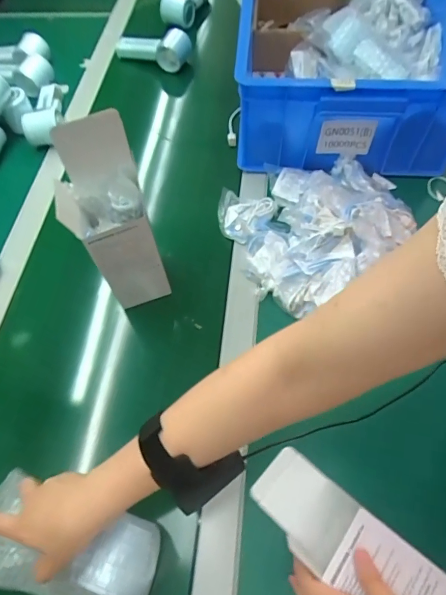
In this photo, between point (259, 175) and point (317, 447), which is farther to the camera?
point (259, 175)

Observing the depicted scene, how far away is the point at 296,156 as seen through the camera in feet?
2.103

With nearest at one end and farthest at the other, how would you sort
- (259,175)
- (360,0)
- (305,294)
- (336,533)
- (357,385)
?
(357,385)
(336,533)
(305,294)
(259,175)
(360,0)

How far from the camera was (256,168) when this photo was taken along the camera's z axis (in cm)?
65.5

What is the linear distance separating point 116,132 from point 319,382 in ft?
0.996

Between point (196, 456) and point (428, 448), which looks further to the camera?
point (428, 448)

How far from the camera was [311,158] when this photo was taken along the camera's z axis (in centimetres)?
64.3

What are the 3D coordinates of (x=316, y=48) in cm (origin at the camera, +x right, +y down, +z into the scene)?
(16.4, -43.8, 70.9)

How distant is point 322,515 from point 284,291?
10.47 inches

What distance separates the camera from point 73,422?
2.883ft

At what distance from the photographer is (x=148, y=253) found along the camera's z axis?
0.458 metres

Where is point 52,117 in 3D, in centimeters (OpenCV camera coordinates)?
(-28.3, -29.7, 66.8)

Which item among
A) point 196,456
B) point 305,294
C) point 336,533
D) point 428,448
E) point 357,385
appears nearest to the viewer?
point 357,385

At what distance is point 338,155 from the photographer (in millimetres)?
636

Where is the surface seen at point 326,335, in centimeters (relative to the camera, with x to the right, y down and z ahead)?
(6.8, 2.6, 26.8)

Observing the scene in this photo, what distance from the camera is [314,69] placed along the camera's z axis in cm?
72.0

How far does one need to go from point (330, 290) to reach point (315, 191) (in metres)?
0.139

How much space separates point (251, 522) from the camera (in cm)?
44.2

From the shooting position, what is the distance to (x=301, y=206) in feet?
1.813

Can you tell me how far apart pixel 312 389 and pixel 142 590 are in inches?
9.31

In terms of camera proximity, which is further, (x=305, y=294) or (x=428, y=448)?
(x=305, y=294)

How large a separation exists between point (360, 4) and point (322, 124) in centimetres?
33.2

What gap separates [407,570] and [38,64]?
92.4 centimetres
